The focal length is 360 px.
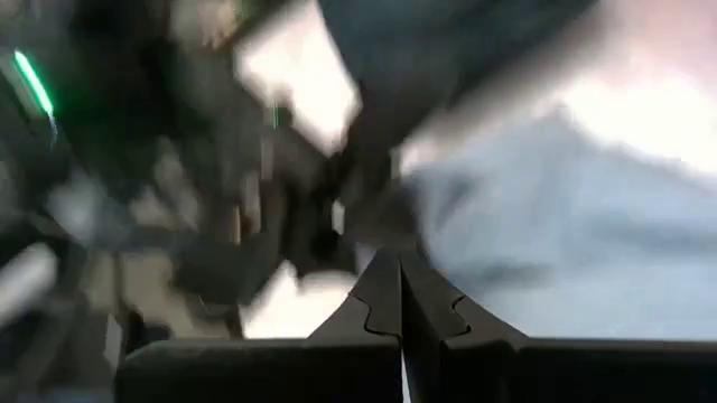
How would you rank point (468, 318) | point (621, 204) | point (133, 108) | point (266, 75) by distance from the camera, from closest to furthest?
1. point (468, 318)
2. point (133, 108)
3. point (621, 204)
4. point (266, 75)

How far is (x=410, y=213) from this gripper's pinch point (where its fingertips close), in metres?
0.097

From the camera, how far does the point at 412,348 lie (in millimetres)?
81

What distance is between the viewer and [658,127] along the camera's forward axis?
0.273 m

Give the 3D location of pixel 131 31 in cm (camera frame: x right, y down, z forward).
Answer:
(-9.3, -7.0, 14.6)

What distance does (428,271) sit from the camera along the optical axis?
8.7 centimetres

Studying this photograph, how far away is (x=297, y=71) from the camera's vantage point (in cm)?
51.4

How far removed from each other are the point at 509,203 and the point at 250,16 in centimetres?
54.9

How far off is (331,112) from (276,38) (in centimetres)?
20.6

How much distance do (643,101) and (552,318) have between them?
0.612 ft

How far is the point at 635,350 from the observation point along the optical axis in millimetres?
34

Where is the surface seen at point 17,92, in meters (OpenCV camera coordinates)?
(-0.114, -0.037, 0.119)

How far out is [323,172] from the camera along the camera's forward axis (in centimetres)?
19.1

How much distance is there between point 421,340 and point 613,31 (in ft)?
1.191

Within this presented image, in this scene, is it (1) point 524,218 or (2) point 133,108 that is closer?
(2) point 133,108

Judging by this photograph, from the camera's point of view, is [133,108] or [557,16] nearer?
[133,108]

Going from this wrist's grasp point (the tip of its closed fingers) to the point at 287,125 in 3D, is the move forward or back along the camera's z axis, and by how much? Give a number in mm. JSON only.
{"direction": "forward", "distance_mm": 73}

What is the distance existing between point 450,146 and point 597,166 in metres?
0.124

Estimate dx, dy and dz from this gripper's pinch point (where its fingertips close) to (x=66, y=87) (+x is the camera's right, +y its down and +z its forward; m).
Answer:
(-0.116, -0.060, 0.019)

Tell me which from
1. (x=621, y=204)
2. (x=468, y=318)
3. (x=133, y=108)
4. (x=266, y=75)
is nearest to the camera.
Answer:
(x=468, y=318)

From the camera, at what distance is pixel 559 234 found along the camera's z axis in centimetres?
28.2

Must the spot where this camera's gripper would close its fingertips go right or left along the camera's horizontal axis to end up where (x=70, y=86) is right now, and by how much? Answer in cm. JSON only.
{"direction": "left", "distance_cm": 11.5}

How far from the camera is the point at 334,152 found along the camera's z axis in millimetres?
190

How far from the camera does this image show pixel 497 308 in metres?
0.287

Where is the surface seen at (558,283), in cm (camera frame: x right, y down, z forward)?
(14.9, 6.1, 27.1)
